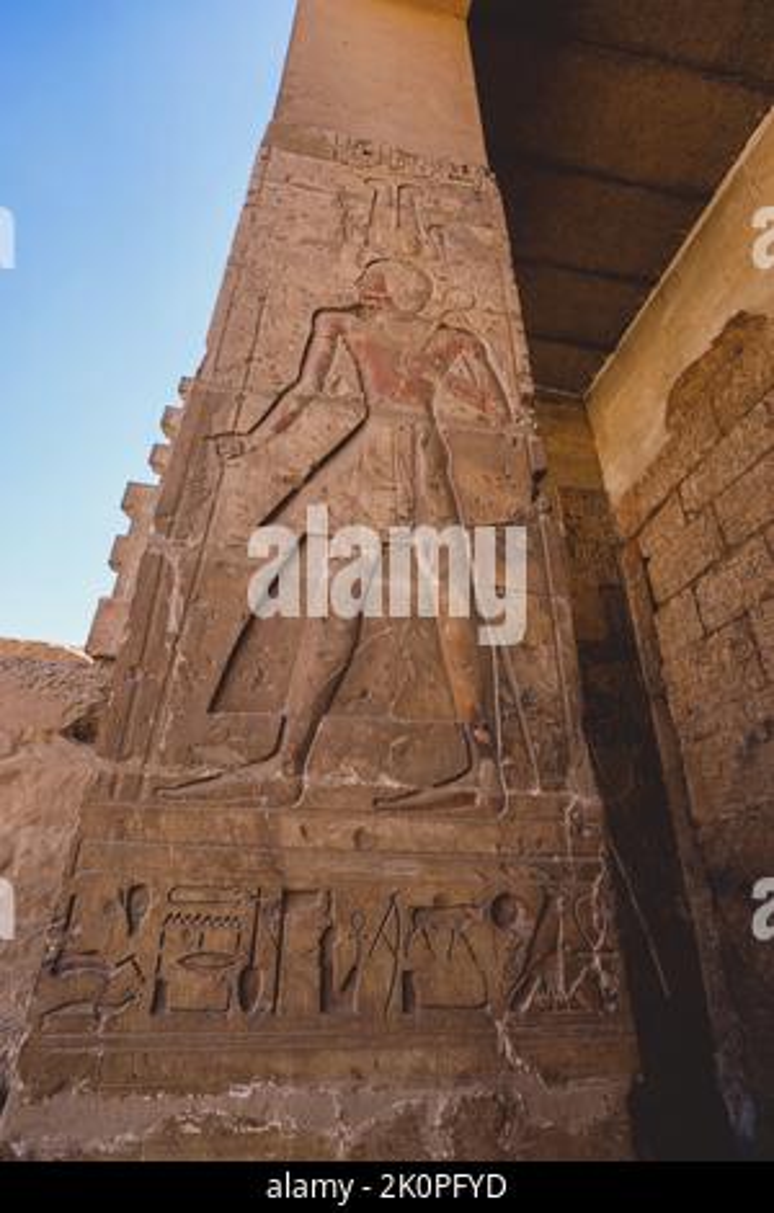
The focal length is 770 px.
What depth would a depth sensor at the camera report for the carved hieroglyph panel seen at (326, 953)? around 5.4 feet
